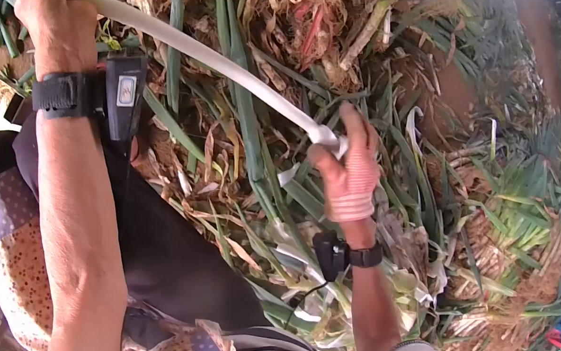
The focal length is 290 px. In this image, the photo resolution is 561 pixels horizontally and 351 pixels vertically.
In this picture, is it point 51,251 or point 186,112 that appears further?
point 186,112

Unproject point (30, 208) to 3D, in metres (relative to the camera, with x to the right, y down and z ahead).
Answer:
(-0.258, 0.034, 0.218)

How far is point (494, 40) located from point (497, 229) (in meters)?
0.777

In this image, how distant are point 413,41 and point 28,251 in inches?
45.69

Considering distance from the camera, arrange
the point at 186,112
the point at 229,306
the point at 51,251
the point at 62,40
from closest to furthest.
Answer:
the point at 62,40
the point at 51,251
the point at 229,306
the point at 186,112

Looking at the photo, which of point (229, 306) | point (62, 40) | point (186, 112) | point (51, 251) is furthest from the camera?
point (186, 112)

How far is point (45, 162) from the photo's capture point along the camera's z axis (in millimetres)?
171

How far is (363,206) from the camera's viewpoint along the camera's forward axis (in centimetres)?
35.9

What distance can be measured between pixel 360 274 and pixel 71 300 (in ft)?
1.123

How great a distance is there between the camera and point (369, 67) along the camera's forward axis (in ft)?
2.703

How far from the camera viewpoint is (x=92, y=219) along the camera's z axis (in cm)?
19.7

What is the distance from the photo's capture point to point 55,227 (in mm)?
179

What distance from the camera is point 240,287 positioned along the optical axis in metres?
0.346

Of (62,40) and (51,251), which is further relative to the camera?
(51,251)

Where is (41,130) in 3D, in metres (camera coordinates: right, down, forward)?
(-0.181, -0.036, 0.166)

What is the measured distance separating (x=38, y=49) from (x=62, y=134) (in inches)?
2.87

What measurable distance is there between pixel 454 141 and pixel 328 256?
38.11 inches

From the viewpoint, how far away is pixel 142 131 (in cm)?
59.8

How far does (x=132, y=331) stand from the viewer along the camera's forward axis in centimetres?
27.6

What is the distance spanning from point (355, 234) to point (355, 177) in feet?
0.255

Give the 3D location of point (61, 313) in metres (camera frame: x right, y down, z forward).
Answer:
(-0.177, 0.115, 0.168)

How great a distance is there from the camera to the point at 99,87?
19.0cm

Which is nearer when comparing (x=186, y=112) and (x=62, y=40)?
(x=62, y=40)
